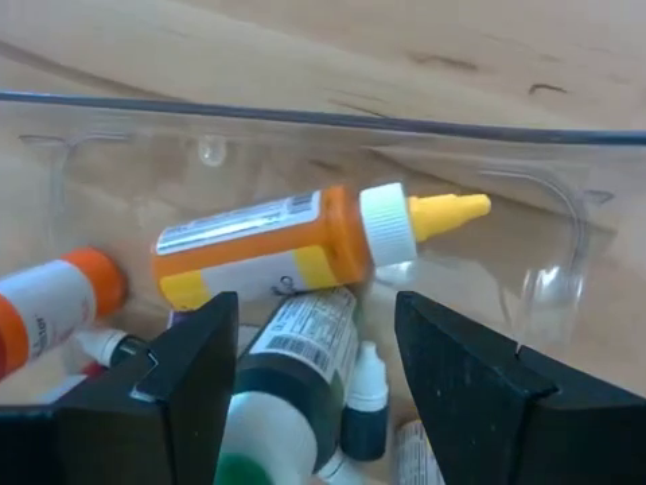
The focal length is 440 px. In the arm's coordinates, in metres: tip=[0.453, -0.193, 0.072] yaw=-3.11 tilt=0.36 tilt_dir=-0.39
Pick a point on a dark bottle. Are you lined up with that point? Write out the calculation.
Dark bottle: at (294, 364)
Spot straight below the gripper: (354, 273)
Error right in the picture ~ -0.011 m
Error up in the picture ~ -0.018 m
Picture right, in the arm's axes = (cos(yaw), sin(yaw)) = (cos(-3.11), sin(-3.11)) = (-1.000, -0.032)
Picture up, in the arm's axes = (-sin(yaw), cos(yaw)) = (0.032, -1.000)
Move = error right * picture right + error up * picture up = -0.011 * (-1.000, -0.032) + (-0.018) * (0.032, -1.000) = (0.010, 0.018) m
Goal = tip + move = (0.453, -0.193) + (0.010, 0.018) = (0.463, -0.175) m
Distance to move = sqrt(0.010**2 + 0.018**2) = 0.021 m
Lined up (within 0.02 m)? 0.021 >= 0.02, so no
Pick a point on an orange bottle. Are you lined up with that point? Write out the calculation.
Orange bottle: at (273, 249)
Spot straight below the gripper: (354, 273)
Error right in the picture ~ -0.028 m
Error up in the picture ~ 0.007 m
Picture right, in the arm's axes = (cos(yaw), sin(yaw)) = (cos(-3.11), sin(-3.11)) = (-1.000, -0.032)
Picture up, in the arm's axes = (-sin(yaw), cos(yaw)) = (0.032, -1.000)
Move = error right * picture right + error up * picture up = -0.028 * (-1.000, -0.032) + 0.007 * (0.032, -1.000) = (0.028, -0.006) m
Goal = tip + move = (0.453, -0.193) + (0.028, -0.006) = (0.481, -0.199) m
Distance to move = sqrt(0.028**2 + (-0.006)**2) = 0.029 m
Lined up (within 0.02 m)? 0.029 >= 0.02, so no
